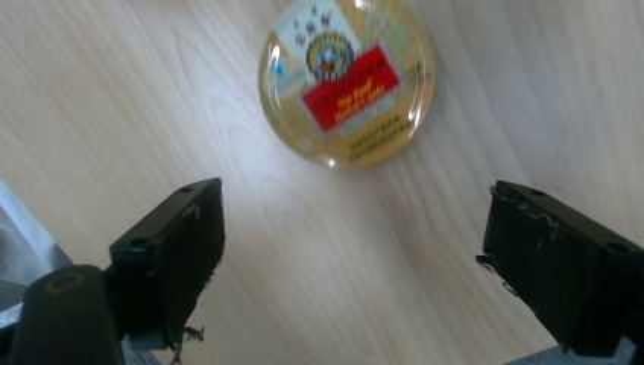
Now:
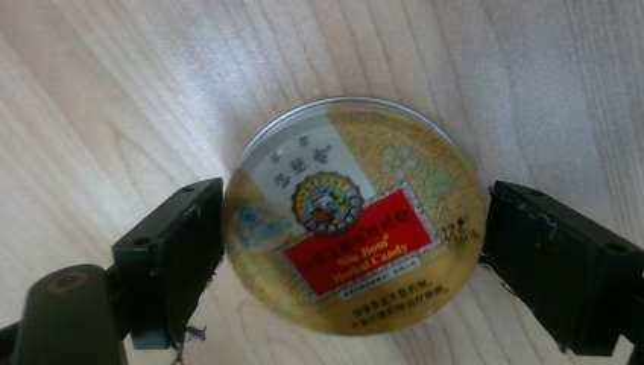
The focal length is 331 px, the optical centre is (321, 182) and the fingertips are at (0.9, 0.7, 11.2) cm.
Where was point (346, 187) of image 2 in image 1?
[342, 43]
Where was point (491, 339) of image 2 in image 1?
[457, 204]
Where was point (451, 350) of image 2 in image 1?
[427, 215]
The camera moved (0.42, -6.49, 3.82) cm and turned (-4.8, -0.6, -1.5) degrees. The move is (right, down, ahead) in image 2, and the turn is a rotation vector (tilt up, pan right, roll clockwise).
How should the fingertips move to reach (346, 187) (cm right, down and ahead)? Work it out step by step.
In image 1: (342, 43)
Lens distortion: small
Without the rotation = (342, 43) rotated by (4.8, 0.6, 1.5) degrees = (351, 10)
Disparity in y = 10 − 187 = -177 px
Pixels from centre = 10 − 182 = -172 px
Depth = (focal length × move down − pixels from centre × move ahead) ÷ disparity = (331 × (-6.49) − (-172) × 3.82) ÷ (-177) = (-2148.19 − (-657.04)) ÷ (-177) = -1491.15 ÷ (-177) = 8.4 cm
Right of the camera = (x − centre x) × depth ÷ focal length = (346 − 321) × 8.4 ÷ 331 = 0.6 cm
Down from the camera = (y − centre y) × depth ÷ focal length = (187 − 182) × 8.4 ÷ 331 = 0.1 cm
From the fingertips = (right, down, depth) − fingertips = (0.6, 0.1, 8.4) − (0.9, 0.7, 11.2) = (-0.3, -0.6, -2.8) cm
Would closing now pinch that exact spot? maybe
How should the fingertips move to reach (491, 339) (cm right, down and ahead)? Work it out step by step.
In image 1: (457, 204)
Lens distortion: small
Without the rotation = (457, 204) rotated by (4.8, 0.6, 1.5) degrees = (460, 180)
Disparity in y = 180 − 339 = -159 px
Pixels from centre = 180 − 182 = -2 px
Depth = (focal length × move down − pixels from centre × move ahead) ÷ disparity = (331 × (-6.49) − (-2) × 3.82) ÷ (-159) = (-2148.19 − (-7.64)) ÷ (-159) = -2140.55 ÷ (-159) = 13.5 cm
Right of the camera = (x − centre x) × depth ÷ focal length = (491 − 321) × 13.5 ÷ 331 = 6.9 cm
Down from the camera = (y − centre y) × depth ÷ focal length = (339 − 182) × 13.5 ÷ 331 = 6.4 cm
From the fingertips = (right, down, depth) − fingertips = (6.9, 6.4, 13.5) − (0.9, 0.7, 11.2) = (6.0, 5.7, 2.3) cm
Would closing now pinch that exact spot? no
